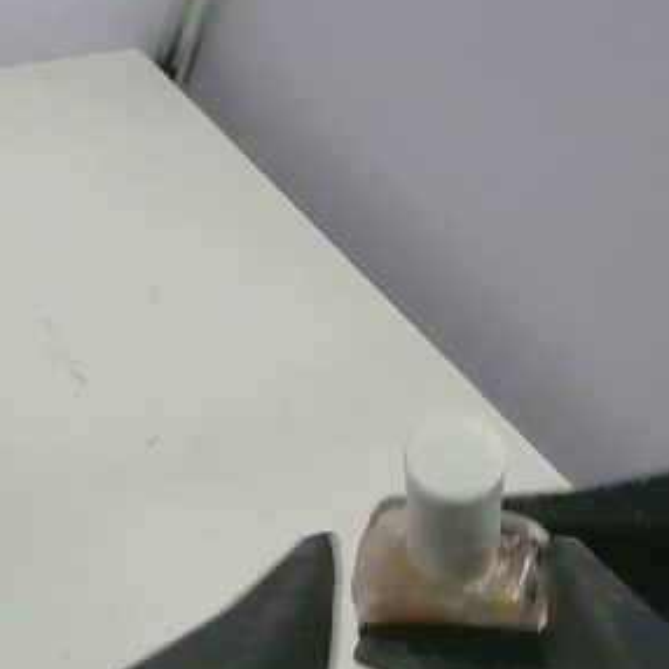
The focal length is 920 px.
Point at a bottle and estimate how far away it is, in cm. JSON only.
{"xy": [440, 553], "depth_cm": 15.5}
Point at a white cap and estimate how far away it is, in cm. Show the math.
Location: (457, 457)
Endpoints: (405, 500), (501, 500)
Apparent size = 501 - 405 = 96 px
Actual size ≈ 1.5 cm
Distance from the camera = focal length × actual size / apparent size = 920 × 1.5 / 96 = 14.4 cm
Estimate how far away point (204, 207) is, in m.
0.774
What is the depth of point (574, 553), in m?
0.134
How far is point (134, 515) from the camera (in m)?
0.581
